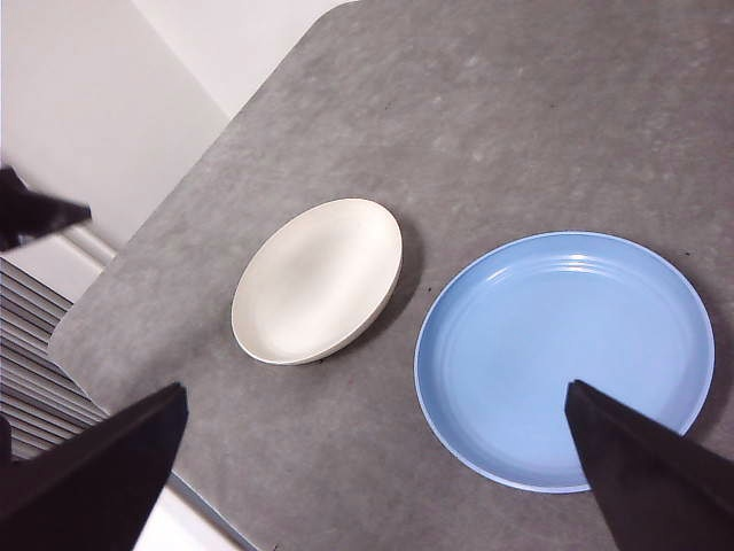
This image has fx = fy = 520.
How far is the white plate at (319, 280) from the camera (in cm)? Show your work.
True span ≈ 19.3 cm
Opposite edges: (248, 352), (388, 213)
Span in the image = √((388 - 248)² + (352 - 213)²) = 197 px
Depth = focal length × true span / span in the image = 520 × 19.3 / 197 = 50.9 cm
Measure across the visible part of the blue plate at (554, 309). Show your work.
True span ≈ 19.8 cm
Opposite edges: (434, 431), (687, 282)
Span in the image = √((687 - 434)² + (431 - 282)²) = 294 px
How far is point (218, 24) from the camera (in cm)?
119.2
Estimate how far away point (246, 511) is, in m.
0.429
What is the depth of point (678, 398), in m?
0.322
